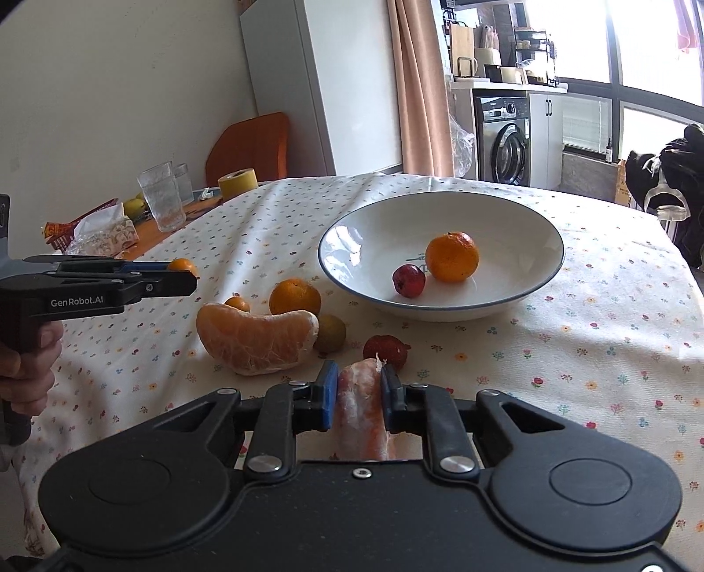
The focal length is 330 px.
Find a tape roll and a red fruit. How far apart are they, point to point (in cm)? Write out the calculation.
Tape roll: pixel (237, 183), depth ≈ 59.3 cm
Red fruit: pixel (384, 346), depth ≈ 19.3 cm
Gap across the image ≈ 35.8 cm
Depth gap = 59.3 - 19.3 = 40.0 cm
Straight-line distance = sqrt(gap across the image^2 + depth gap^2) = sqrt(35.8^2 + 40.0^2) = 53.7 cm
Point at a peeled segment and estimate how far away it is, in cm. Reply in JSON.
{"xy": [361, 405], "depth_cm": 11.7}
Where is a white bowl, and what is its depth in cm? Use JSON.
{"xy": [519, 219], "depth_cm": 28.6}
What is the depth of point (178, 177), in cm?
66.4
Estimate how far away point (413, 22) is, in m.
0.94
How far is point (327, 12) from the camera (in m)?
0.80
